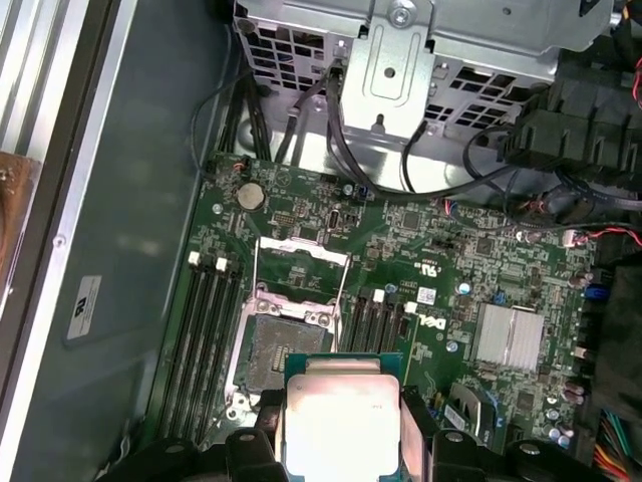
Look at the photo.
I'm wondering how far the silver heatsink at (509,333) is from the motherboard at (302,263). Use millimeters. 159 millimeters.
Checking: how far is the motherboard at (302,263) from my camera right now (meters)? 0.301 meters.
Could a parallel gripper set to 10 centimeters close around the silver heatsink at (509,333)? Yes.
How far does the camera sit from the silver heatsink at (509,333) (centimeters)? 28.8 centimeters.
